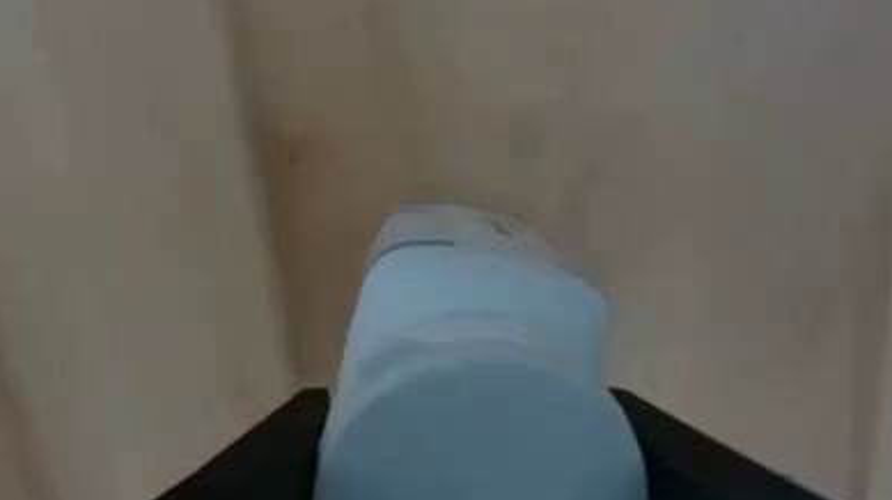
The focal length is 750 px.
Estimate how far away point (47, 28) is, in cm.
15.6
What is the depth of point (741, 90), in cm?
15.8
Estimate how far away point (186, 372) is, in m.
0.181
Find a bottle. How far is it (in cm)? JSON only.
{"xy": [482, 487], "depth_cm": 8.1}
